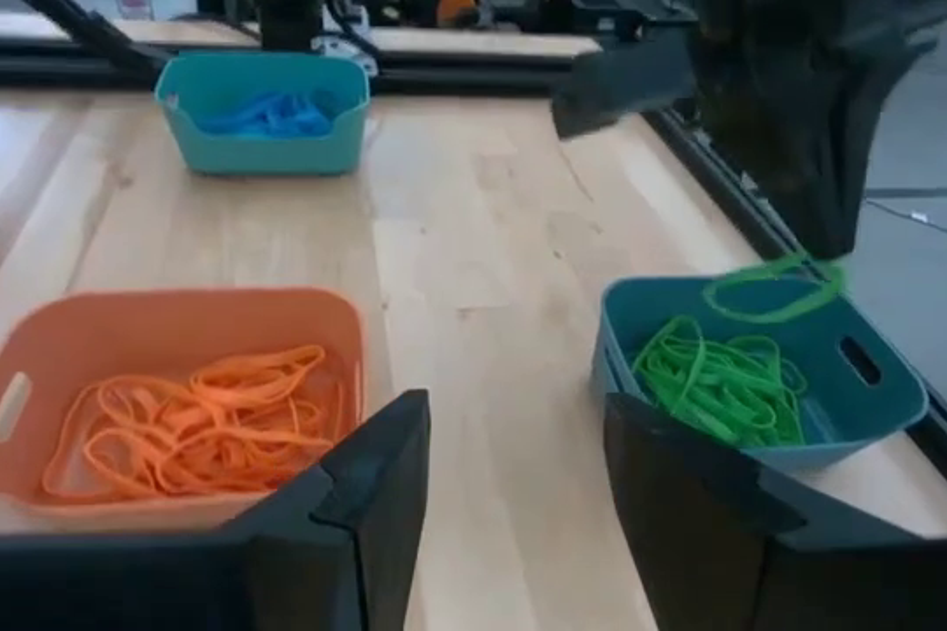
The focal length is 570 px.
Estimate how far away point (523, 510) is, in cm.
27.8
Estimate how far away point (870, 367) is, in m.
0.308
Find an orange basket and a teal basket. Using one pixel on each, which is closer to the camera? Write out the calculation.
Orange basket: pixel (99, 335), depth ≈ 27.5 cm
Teal basket: pixel (207, 79), depth ≈ 46.1 cm
Comparison: 27.5 < 46.1
Answer: orange basket
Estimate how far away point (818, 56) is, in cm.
20.5
